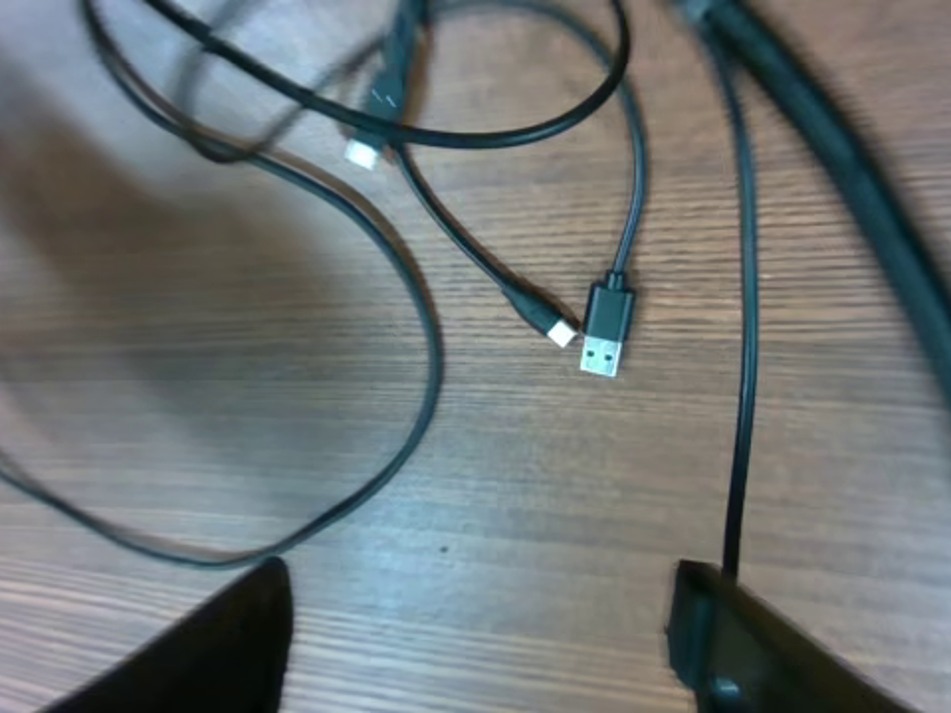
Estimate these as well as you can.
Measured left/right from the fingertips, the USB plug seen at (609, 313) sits 3.8 centimeters to the right.
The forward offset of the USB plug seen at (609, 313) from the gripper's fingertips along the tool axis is 12.7 centimeters.
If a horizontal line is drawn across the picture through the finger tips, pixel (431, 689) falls below it.
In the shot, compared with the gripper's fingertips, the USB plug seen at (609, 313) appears higher.
